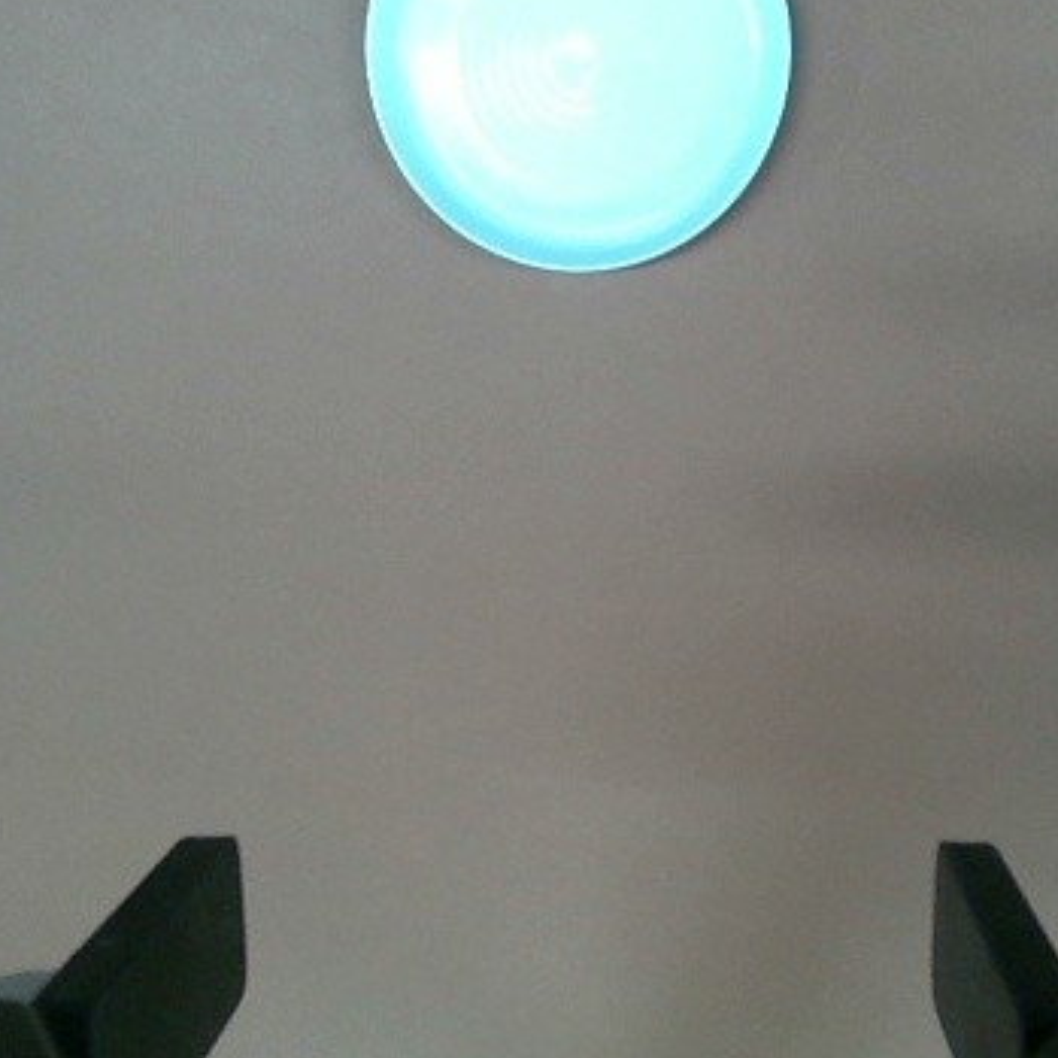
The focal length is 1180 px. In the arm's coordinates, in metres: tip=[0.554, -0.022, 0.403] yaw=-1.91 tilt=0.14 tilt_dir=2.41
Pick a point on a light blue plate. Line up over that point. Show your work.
Light blue plate: pixel (580, 28)
Spot straight below the gripper: (685, 412)
Gap right in the image ~ -0.045 m
Gap up in the image ~ 0.175 m
Image right, in the arm's axes = (cos(yaw), sin(yaw)) = (cos(-1.91), sin(-1.91)) = (-0.333, -0.943)
Image up, in the arm's axes = (-sin(yaw), cos(yaw)) = (0.943, -0.333)
Move = gap right * image right + gap up * image up = -0.045 * (-0.333, -0.943) + 0.175 * (0.943, -0.333) = (0.180, -0.016) m
New position = tip + move = (0.554, -0.022) + (0.180, -0.016) = (0.734, -0.038) m
Distance to move = sqrt(0.180**2 + (-0.016)**2) = 0.181 m
Already lined up (within 0.02 m)? 0.181 >= 0.02, so no
